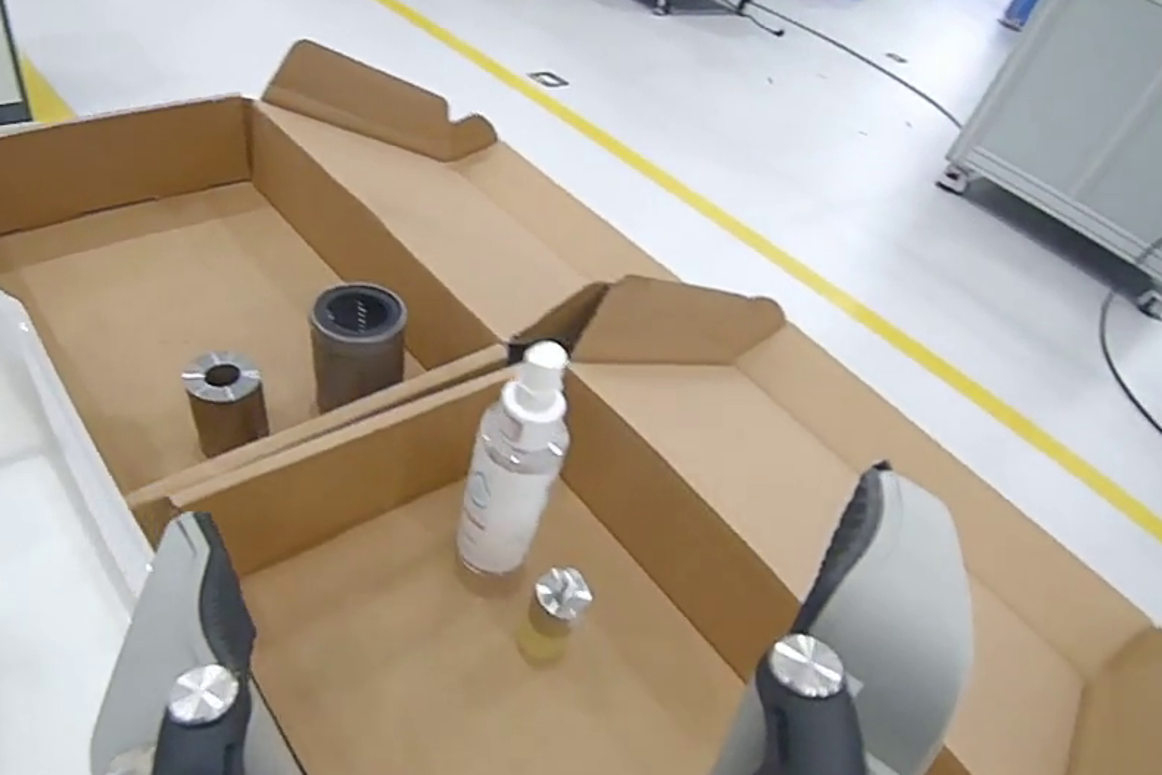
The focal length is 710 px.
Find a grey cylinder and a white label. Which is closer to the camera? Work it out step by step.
Grey cylinder: at (358, 326), depth ≈ 40.3 cm
White label: at (502, 509), depth ≈ 33.1 cm
Compare the depths: 33.1 < 40.3
Closer to the camera: white label
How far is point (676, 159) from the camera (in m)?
2.23
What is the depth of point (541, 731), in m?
0.33
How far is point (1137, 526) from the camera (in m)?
1.52
